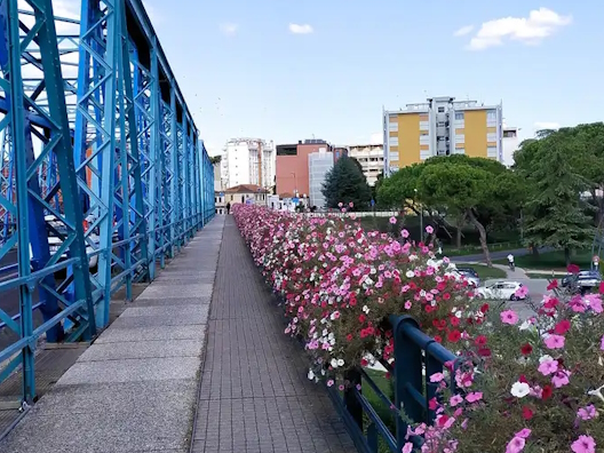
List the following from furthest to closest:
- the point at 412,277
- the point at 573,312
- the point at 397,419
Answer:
the point at 412,277, the point at 397,419, the point at 573,312

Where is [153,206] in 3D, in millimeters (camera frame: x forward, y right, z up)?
(13348, -2908, 392)

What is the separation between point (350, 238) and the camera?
5.89 m

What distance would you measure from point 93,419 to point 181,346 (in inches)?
92.5

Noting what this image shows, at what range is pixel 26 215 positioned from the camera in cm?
507

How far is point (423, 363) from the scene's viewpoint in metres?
3.14

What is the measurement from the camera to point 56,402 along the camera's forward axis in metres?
5.06

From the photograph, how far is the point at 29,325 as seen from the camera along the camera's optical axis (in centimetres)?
499

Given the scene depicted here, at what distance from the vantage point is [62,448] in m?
4.09

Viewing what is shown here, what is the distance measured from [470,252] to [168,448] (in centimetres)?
5628

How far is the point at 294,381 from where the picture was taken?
5820 mm

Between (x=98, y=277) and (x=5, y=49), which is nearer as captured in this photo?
(x=5, y=49)

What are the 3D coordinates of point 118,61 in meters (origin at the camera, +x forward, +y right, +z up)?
(8.93, -2.41, 2.17)

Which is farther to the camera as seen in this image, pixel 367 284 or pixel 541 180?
pixel 541 180

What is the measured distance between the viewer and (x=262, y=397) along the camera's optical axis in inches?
212

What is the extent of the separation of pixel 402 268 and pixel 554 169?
45606mm

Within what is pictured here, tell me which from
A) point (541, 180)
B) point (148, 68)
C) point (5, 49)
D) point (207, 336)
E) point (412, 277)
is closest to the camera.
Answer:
point (412, 277)

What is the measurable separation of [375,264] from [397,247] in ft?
0.80

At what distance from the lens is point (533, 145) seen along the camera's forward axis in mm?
55188

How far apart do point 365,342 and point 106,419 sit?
1.98 m

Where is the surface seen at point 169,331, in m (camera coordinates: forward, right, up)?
(7.81, -1.52, -1.20)

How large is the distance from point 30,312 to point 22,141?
1.28 metres

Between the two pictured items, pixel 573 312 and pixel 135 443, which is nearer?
pixel 573 312
